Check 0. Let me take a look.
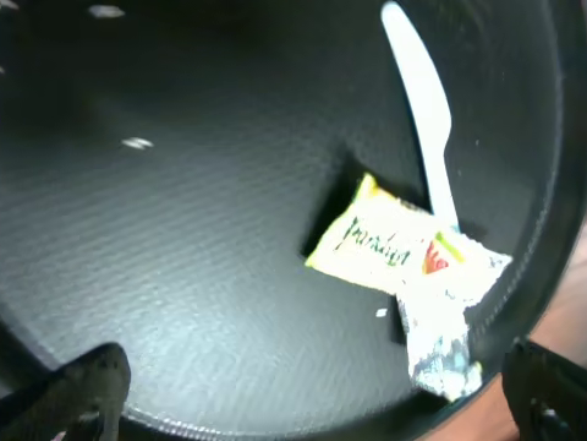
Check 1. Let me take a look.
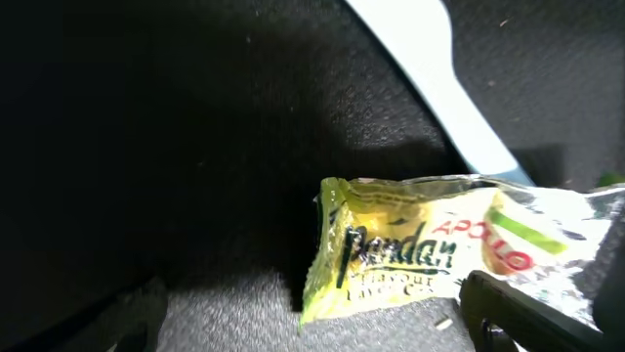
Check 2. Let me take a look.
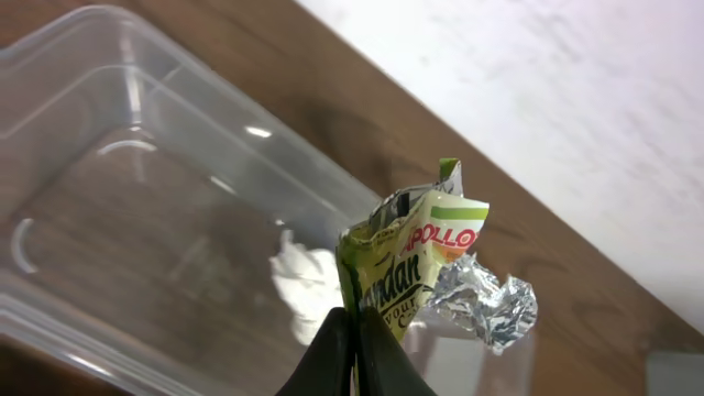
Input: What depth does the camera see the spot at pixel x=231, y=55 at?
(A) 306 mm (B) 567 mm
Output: (A)
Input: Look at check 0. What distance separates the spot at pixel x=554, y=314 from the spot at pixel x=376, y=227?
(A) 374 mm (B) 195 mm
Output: (B)
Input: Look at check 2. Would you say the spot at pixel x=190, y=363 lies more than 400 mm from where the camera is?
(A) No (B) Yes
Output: (A)
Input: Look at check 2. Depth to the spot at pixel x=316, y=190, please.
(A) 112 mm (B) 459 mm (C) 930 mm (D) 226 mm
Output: (D)
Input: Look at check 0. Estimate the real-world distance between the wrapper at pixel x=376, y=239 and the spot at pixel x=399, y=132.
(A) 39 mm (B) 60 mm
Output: (B)
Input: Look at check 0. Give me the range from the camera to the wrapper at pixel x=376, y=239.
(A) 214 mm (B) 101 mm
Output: (A)
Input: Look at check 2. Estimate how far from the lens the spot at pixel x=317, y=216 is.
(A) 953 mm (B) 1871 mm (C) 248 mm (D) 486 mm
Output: (C)
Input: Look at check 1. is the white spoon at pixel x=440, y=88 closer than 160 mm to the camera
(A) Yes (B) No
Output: (A)
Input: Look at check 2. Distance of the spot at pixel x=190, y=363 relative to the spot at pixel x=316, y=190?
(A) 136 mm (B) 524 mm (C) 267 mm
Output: (A)
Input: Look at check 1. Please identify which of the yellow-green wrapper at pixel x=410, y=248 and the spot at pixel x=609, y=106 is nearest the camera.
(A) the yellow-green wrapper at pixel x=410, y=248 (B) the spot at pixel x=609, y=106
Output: (A)
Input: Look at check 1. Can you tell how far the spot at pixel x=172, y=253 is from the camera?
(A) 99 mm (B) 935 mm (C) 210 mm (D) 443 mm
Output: (A)
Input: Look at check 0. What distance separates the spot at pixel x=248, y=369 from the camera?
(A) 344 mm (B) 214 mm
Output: (B)
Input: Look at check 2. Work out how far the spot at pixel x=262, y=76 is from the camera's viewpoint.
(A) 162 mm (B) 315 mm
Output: (B)
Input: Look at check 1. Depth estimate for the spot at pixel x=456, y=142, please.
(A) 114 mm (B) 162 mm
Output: (A)
